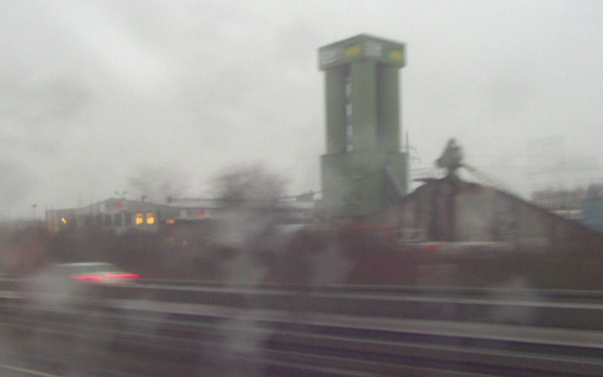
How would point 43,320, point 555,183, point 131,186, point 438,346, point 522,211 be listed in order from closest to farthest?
1. point 438,346
2. point 43,320
3. point 555,183
4. point 131,186
5. point 522,211

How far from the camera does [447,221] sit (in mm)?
74999

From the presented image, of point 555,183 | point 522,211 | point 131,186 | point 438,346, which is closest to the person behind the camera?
point 438,346

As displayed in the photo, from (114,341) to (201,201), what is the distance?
32.0 m

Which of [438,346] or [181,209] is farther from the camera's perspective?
[181,209]

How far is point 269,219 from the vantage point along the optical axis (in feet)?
113

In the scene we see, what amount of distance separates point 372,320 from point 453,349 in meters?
1.06

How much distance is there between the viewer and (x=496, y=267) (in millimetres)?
21475

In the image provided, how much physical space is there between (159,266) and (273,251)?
30.3 ft

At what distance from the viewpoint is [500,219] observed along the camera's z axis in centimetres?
7179

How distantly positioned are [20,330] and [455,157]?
6654 centimetres

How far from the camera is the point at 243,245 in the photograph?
34.8 meters

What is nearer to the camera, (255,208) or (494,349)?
(494,349)

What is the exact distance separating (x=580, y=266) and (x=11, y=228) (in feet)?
164

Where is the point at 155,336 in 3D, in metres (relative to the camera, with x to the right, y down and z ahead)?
(-1.92, 1.90, 8.81)

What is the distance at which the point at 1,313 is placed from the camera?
11.9 metres

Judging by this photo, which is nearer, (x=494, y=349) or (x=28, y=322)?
(x=494, y=349)

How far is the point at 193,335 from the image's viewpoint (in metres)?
8.45

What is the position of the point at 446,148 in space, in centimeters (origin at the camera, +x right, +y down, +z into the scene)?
(1579, -415, 7536)

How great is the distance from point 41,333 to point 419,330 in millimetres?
8258

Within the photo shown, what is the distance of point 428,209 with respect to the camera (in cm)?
7395

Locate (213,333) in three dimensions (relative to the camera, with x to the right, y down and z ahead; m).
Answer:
(-1.07, 1.71, 8.14)

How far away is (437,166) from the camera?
75.7m
